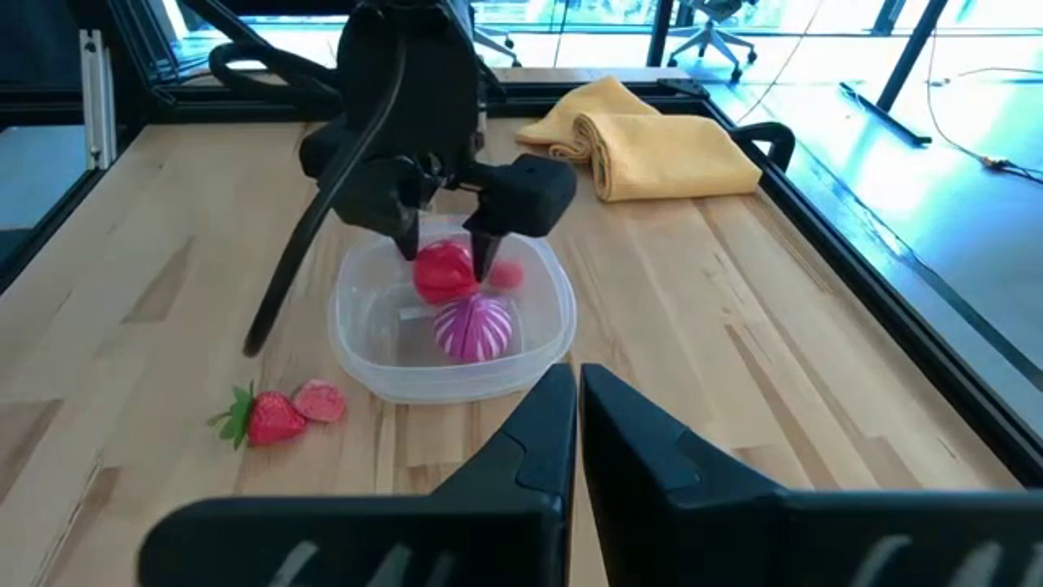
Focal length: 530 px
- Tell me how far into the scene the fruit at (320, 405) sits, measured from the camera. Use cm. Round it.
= 35
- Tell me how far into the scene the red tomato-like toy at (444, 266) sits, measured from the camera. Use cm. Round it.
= 40
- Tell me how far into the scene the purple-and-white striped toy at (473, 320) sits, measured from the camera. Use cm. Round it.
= 39
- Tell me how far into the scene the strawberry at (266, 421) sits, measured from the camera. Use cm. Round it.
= 33
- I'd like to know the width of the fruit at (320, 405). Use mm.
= 32
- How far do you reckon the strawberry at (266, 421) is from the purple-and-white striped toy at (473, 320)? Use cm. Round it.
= 15
